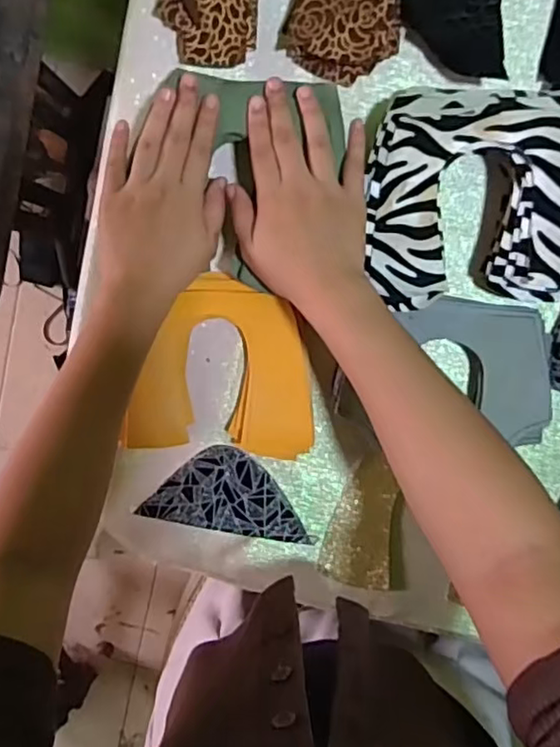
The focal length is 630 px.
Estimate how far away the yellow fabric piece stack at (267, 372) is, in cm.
50.6
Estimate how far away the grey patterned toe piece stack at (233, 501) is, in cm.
52.9
